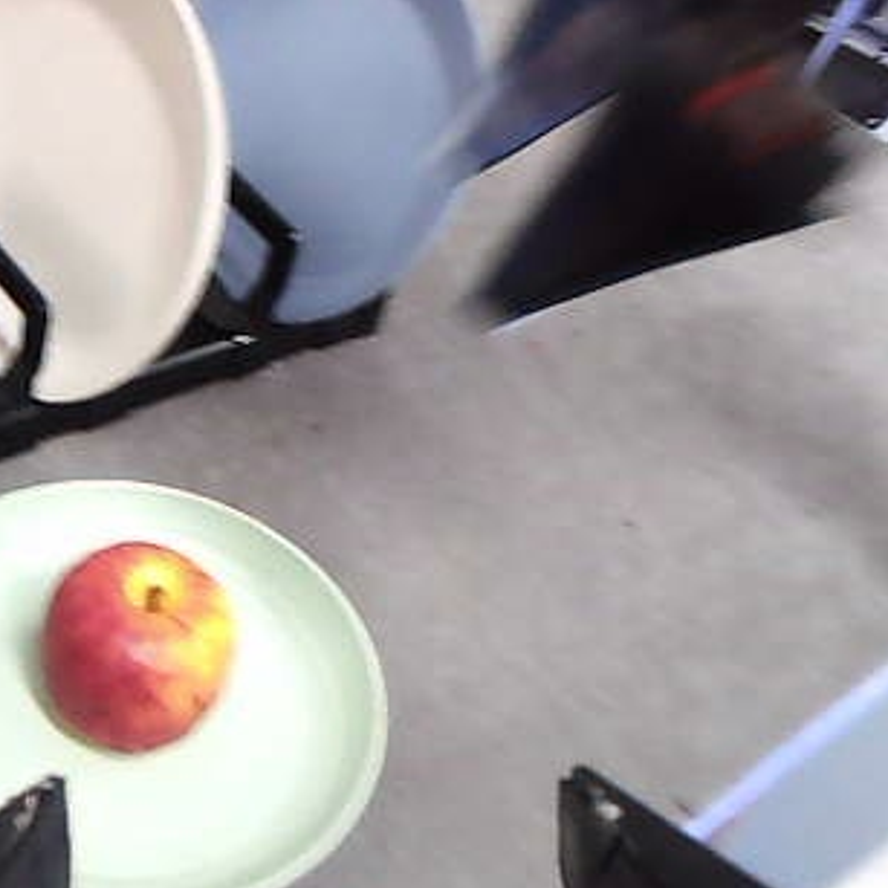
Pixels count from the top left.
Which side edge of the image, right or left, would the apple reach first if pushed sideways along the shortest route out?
left

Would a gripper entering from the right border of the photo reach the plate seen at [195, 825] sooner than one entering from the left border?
no

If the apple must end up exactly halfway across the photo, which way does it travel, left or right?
right

